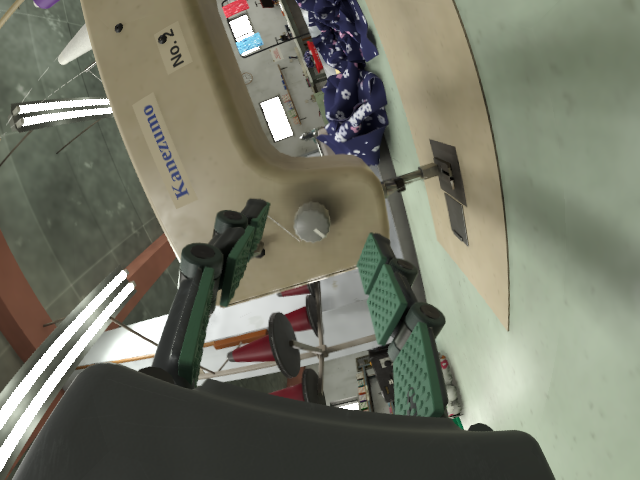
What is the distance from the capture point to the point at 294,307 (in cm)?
102.5

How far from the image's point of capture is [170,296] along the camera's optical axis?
3.09 m

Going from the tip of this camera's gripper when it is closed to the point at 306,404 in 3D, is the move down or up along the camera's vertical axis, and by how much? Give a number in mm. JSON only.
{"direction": "down", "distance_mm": 25}

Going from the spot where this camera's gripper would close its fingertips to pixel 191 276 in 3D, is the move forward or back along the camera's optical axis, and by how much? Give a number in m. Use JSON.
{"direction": "back", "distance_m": 0.067}

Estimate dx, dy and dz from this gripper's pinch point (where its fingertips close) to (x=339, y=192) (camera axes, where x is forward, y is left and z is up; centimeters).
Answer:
(3.9, -1.6, 3.7)

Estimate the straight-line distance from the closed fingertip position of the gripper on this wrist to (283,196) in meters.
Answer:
0.06

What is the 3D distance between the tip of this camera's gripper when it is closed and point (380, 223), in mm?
69

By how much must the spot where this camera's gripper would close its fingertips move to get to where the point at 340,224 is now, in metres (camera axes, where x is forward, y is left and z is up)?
(0.048, -0.017, 0.016)

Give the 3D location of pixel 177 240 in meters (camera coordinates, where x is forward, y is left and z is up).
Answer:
(0.223, 0.109, 0.000)

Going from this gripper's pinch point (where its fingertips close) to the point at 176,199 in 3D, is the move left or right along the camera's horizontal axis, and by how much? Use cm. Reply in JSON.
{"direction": "left", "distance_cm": 10.1}

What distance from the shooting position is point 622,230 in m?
0.07

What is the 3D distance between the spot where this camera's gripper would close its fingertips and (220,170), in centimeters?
9.0

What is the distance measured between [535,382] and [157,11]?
0.37 meters

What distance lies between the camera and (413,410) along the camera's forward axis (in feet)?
0.27

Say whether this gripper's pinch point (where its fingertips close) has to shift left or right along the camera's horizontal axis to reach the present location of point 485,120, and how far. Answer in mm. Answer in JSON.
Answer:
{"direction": "right", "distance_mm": 96}

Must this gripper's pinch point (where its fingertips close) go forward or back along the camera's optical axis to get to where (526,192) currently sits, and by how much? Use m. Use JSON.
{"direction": "back", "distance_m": 0.035}

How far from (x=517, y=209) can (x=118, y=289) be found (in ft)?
5.34

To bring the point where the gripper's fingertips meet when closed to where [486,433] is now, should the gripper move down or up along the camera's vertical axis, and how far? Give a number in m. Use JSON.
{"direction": "down", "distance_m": 0.034}

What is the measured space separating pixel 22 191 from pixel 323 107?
4.04m

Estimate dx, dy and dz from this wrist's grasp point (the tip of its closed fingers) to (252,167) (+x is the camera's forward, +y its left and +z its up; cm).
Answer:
(3.3, 4.2, 5.4)
